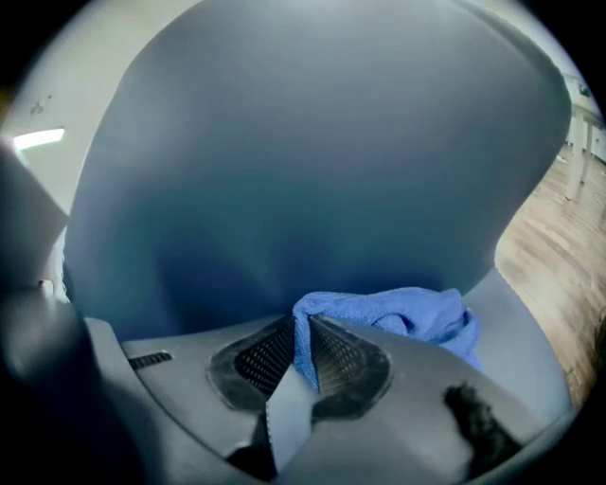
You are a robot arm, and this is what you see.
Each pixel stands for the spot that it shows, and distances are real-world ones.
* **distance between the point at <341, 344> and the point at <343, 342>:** 0.1 inches
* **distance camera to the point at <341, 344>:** 2.9 inches
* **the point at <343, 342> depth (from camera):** 2.9 inches
